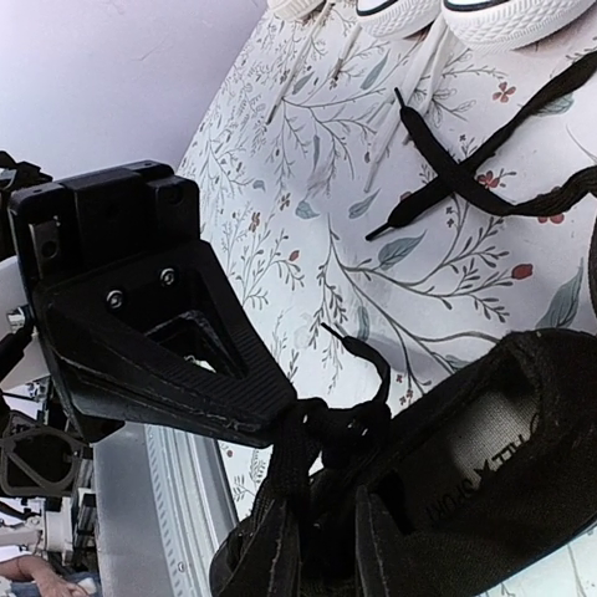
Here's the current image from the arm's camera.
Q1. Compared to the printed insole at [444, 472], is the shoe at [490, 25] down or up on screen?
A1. up

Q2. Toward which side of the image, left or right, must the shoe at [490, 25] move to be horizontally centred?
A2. left

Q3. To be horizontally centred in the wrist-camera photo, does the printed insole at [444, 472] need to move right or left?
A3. left

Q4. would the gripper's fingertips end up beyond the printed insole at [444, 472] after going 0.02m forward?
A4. Nope

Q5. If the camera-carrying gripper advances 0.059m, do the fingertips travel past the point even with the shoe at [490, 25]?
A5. Nope

